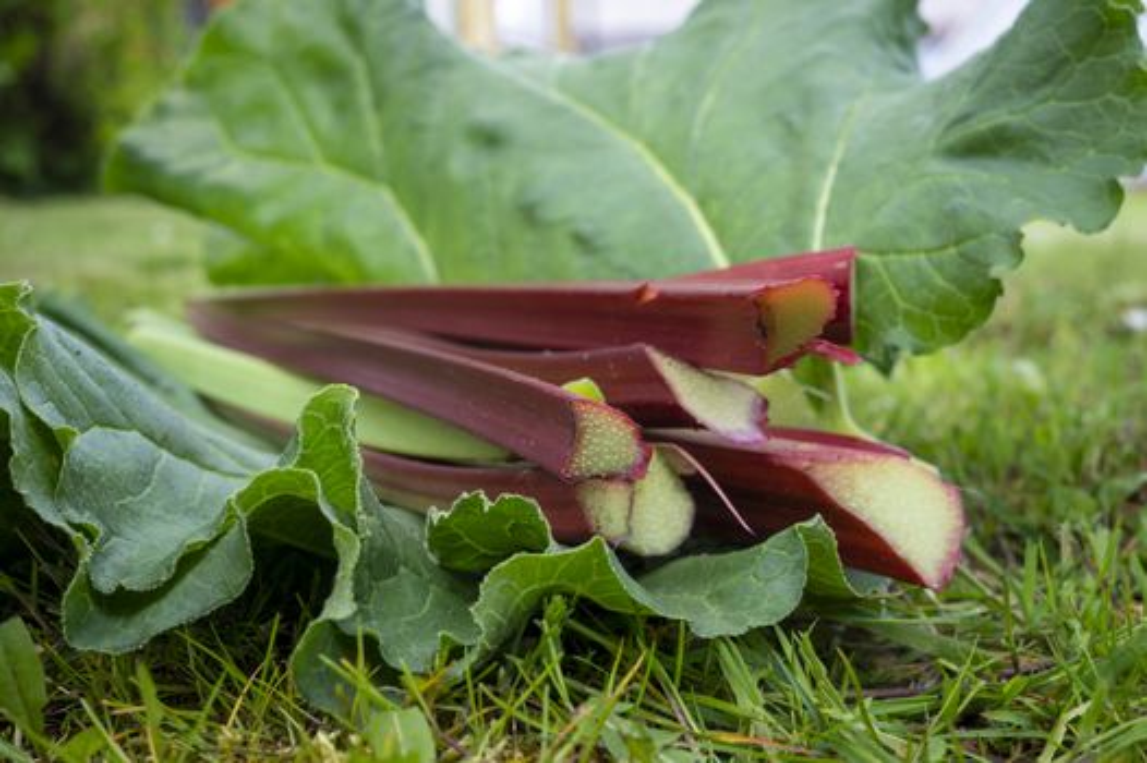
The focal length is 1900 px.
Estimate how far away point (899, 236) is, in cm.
69.7
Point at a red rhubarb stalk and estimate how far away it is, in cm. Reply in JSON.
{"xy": [585, 317], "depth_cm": 68.7}
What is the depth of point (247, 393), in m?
0.803
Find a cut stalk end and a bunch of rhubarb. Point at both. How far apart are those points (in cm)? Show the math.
Cut stalk end: at (901, 511), depth ≈ 61.2 cm
Bunch of rhubarb: at (594, 402), depth ≈ 59.0 cm
Offset in the image plane ≈ 10.5 cm
Depth offset = 61.2 - 59.0 = 2.2 cm
Total distance = sqrt(offset in the image plane^2 + depth offset^2) = sqrt(10.5^2 + 2.2^2) = 10.7 cm
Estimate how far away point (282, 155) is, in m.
0.907
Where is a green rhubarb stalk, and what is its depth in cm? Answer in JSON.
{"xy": [295, 391], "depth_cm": 79.0}
